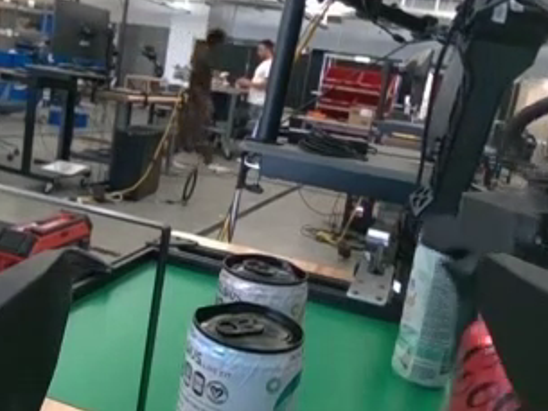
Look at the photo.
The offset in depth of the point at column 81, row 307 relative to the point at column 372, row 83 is -3.65 meters.
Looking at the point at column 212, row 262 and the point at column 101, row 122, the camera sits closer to the point at column 212, row 262.
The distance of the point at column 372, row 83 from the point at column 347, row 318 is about 3.74 meters.
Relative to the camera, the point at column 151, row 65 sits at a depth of 5.13 meters.
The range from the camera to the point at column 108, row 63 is 4.82 meters.
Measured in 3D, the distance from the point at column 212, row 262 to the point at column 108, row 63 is 4.40 meters.
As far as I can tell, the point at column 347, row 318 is 0.75 meters from the camera.
